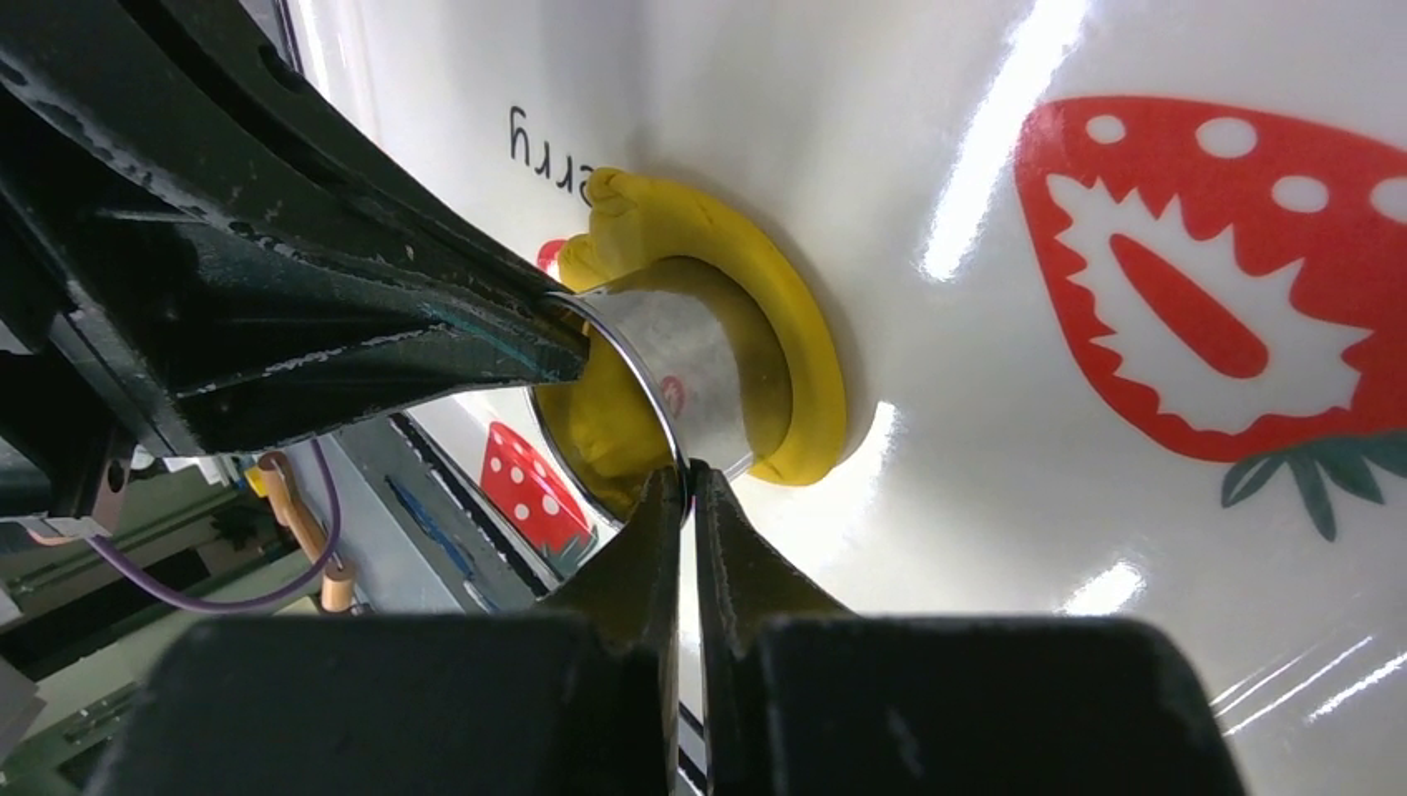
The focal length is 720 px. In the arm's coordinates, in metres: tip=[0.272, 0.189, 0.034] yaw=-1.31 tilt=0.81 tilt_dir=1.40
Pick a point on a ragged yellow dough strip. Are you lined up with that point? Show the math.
Ragged yellow dough strip: at (657, 219)
Spot straight below the gripper: (751, 445)
Error right in the image ≈ -0.034 m
Error up in the image ≈ 0.042 m
Image right, in the arm's axes = (cos(yaw), sin(yaw)) = (cos(-1.31), sin(-1.31)) = (0.258, -0.966)
Image up, in the arm's axes = (-sin(yaw), cos(yaw)) = (0.966, 0.258)
Move = error right × image right + error up × image up = -0.034 × (0.258, -0.966) + 0.042 × (0.966, 0.258) = (0.032, 0.044) m
Target = tip + move = (0.272, 0.189) + (0.032, 0.044) = (0.304, 0.233) m
Distance to move = √(0.032² + 0.044²) = 0.054 m
Lined up (within 0.02 m)? 0.054 ≥ 0.02, so no
